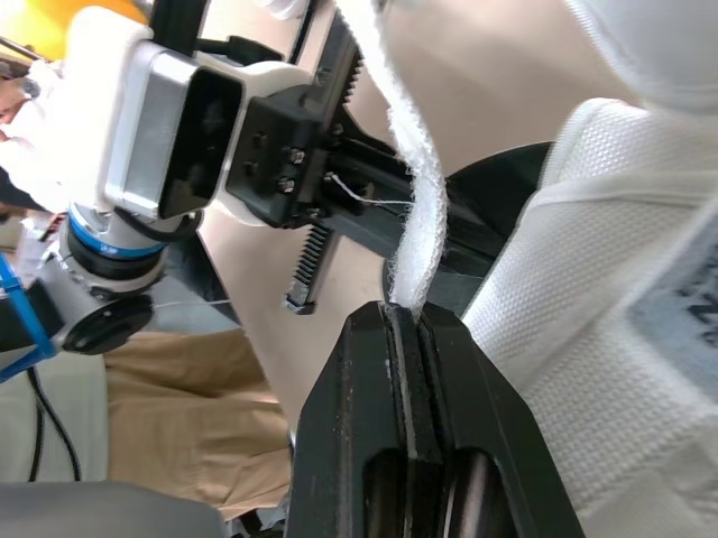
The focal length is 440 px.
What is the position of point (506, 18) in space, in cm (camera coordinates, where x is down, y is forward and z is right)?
(-11.2, 19.2, 6.5)

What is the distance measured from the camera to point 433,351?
7.1cm

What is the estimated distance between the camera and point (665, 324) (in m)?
0.072

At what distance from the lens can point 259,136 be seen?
0.452 feet

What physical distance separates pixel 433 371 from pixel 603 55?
143mm

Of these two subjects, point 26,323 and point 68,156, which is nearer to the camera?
point 68,156

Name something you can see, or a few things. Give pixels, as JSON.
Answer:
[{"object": "white strap", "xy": [412, 213]}]

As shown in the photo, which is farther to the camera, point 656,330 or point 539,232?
point 539,232

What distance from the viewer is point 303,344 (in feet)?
0.891

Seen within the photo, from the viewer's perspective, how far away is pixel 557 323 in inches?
3.48

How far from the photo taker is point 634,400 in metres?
0.071

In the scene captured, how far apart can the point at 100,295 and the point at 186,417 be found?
0.576 meters

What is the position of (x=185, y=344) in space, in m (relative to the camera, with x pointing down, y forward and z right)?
(0.149, 0.887, -0.354)

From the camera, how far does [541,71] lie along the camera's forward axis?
17.3 cm

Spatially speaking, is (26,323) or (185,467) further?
(185,467)

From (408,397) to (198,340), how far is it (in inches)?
35.84

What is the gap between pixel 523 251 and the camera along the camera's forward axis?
0.344 ft

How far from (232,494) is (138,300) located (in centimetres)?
61.2
